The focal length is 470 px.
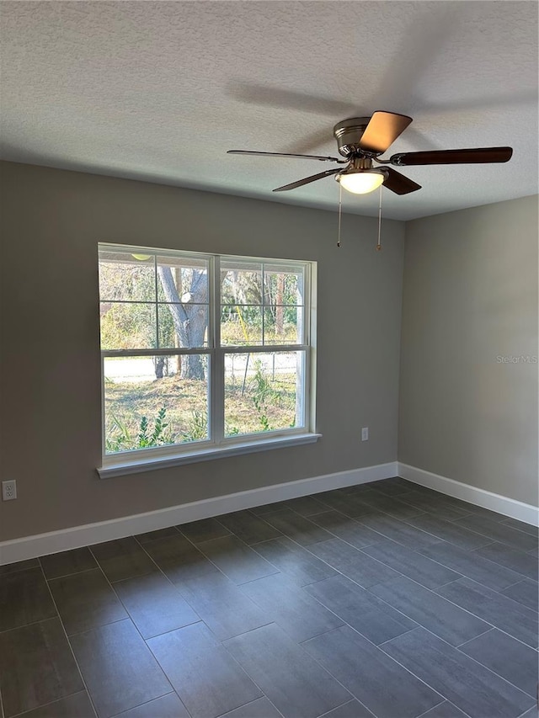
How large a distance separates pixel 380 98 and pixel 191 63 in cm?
76

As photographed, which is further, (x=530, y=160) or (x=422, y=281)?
(x=422, y=281)

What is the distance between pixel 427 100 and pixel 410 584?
2.45 meters

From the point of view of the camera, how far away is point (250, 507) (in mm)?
3713

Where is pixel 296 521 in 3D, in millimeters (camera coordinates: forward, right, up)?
(3492, 202, -1201)

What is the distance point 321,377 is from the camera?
13.3 feet

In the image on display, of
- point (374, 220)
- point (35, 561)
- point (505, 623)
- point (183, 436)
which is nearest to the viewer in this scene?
point (505, 623)

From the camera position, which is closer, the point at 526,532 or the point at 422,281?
the point at 526,532

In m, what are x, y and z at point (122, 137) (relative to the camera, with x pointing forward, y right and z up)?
(2.37, -0.74, 1.11)

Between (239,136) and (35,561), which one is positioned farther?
(35,561)

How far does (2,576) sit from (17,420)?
0.88 m

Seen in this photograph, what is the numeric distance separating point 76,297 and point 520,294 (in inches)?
123

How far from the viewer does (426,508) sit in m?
3.77

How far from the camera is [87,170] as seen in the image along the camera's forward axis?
9.55ft

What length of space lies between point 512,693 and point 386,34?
8.11 feet

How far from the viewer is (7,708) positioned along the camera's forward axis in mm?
1809

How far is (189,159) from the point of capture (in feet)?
8.84

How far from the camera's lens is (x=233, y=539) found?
3.19 m

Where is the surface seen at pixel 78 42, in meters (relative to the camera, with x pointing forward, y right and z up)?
(1.53, -0.62, 1.02)

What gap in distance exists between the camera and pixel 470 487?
12.8 ft

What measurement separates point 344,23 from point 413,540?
2970 millimetres

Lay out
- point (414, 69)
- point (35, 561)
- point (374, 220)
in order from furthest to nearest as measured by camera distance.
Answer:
point (374, 220), point (35, 561), point (414, 69)

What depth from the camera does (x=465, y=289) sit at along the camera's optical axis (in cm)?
391
